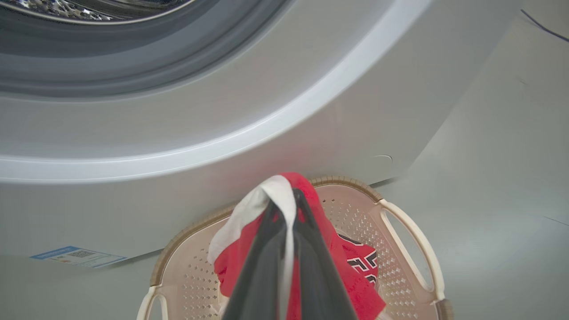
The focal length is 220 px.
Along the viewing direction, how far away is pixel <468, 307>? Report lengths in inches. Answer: 13.3in
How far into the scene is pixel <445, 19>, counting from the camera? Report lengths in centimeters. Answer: 12.7cm
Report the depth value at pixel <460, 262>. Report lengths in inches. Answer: 14.6in
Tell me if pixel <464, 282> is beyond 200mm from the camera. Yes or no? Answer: yes
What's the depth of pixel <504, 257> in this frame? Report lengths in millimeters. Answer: 386mm
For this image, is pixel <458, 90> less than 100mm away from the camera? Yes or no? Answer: no
